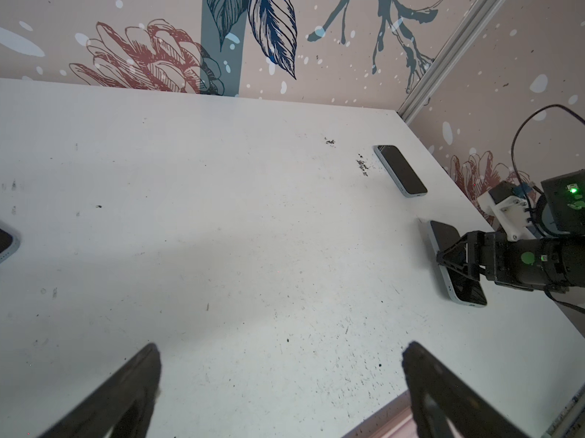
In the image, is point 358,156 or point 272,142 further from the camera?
point 358,156

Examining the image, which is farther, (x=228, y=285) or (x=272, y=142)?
(x=272, y=142)

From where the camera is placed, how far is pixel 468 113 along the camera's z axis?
0.687 meters

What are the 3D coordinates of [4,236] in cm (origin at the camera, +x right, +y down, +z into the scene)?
(-31.1, 1.8, 25.2)

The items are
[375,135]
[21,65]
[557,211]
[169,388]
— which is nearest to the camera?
[169,388]

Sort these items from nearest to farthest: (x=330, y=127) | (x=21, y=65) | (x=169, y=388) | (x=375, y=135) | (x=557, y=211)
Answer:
(x=169, y=388) → (x=557, y=211) → (x=21, y=65) → (x=330, y=127) → (x=375, y=135)

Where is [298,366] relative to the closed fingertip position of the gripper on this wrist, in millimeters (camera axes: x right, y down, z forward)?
(11, 116, 203)

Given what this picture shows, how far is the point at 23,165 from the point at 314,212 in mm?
423

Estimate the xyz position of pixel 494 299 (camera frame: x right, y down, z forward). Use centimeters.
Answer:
(37.6, 14.1, 48.4)

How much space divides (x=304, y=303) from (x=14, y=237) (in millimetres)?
344

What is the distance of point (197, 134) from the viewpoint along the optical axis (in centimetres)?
44.8

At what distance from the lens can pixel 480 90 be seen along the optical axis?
65.5 centimetres

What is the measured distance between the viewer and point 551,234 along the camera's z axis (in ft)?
1.106

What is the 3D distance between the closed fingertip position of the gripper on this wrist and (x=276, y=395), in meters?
0.224

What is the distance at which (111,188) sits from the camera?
335 millimetres

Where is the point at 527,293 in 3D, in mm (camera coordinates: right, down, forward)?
(474, 141, 526)

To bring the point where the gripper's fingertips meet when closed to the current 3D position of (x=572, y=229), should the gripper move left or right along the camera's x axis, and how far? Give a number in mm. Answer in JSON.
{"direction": "right", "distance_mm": 314}

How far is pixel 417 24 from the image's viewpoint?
2.015 ft

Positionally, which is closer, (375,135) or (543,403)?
(543,403)

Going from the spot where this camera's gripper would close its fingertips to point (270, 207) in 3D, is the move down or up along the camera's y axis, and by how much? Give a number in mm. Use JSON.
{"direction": "up", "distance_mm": 68}

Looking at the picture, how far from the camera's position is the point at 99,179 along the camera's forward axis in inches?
13.21

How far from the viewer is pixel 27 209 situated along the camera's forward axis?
283 millimetres

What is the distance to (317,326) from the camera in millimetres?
333

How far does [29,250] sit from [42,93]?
0.275m

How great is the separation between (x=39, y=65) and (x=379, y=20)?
2.224 ft

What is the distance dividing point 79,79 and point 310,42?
464mm

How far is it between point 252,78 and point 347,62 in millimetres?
251
